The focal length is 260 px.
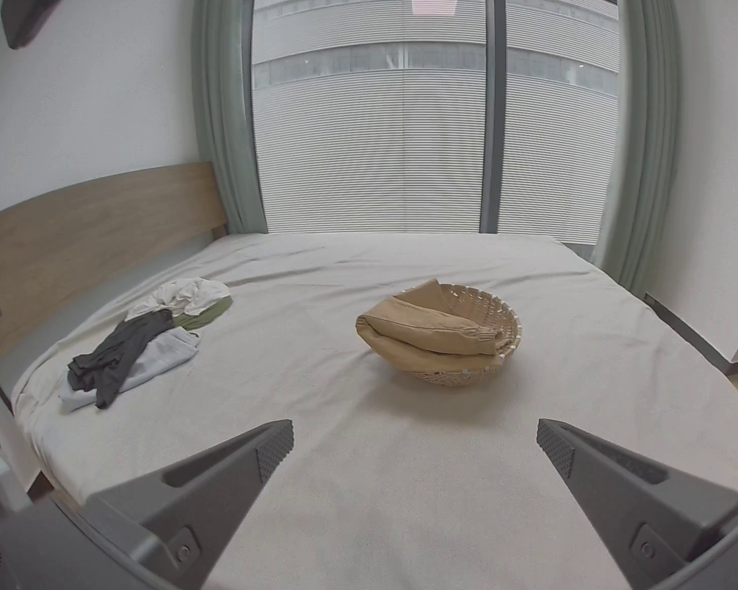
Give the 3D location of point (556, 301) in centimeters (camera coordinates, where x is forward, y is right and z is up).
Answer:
(63.8, 53.5, -1.9)

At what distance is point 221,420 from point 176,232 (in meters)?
1.206

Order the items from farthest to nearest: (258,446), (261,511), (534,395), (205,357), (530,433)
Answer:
(205,357) → (534,395) → (530,433) → (261,511) → (258,446)

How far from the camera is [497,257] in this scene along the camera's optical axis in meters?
0.979

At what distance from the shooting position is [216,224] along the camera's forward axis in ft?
4.929

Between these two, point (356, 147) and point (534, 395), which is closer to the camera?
point (534, 395)

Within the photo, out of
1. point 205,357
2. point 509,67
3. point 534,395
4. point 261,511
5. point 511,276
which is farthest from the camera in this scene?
point 509,67

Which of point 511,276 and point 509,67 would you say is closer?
point 511,276

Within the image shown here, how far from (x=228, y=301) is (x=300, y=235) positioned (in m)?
0.737

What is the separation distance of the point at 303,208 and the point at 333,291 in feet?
3.205

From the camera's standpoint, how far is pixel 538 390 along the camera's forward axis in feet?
1.258

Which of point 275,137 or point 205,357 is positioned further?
point 275,137

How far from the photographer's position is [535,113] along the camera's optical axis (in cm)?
101.6

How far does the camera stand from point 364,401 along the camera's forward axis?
427 mm

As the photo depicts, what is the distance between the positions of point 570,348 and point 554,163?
3.868 feet

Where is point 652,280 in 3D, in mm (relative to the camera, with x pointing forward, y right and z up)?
(1034, 1696, 81)

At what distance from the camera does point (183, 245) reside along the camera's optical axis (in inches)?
51.32

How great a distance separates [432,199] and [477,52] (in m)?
0.896

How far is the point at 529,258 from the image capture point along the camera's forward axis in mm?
957

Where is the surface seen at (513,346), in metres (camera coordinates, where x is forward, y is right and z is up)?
(0.392, 0.238, -0.087)

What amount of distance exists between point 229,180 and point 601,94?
2.179 metres

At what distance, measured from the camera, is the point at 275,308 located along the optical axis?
746 mm

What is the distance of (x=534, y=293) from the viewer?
692mm
